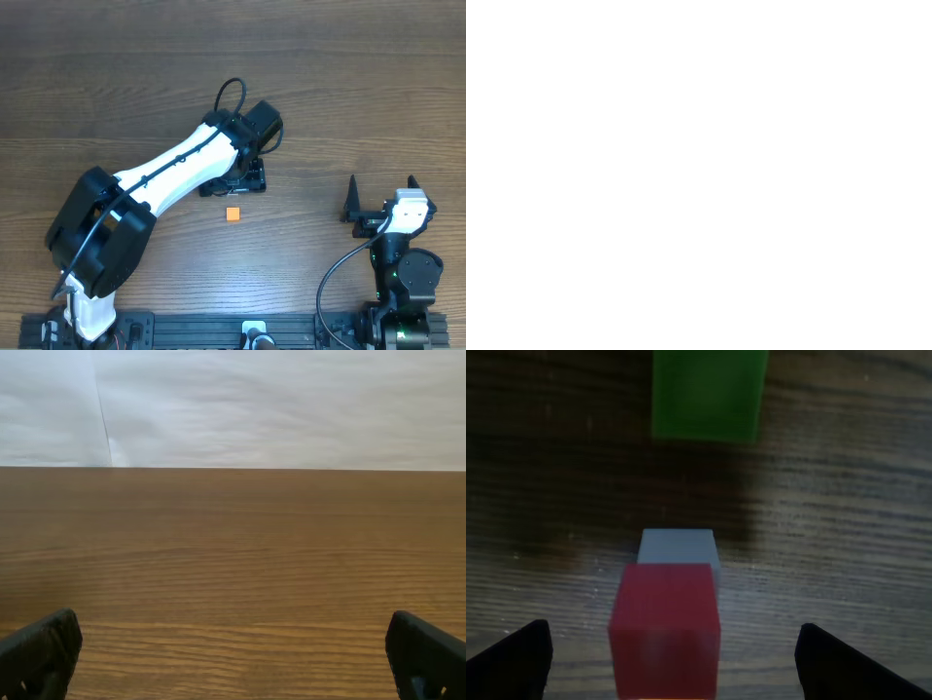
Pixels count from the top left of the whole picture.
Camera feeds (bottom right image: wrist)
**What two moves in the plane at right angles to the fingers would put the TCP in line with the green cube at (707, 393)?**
Right by 1 cm and up by 7 cm

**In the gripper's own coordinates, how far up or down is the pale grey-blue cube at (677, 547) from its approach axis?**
Up by 2 cm

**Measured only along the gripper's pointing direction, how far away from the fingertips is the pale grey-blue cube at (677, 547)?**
2 cm

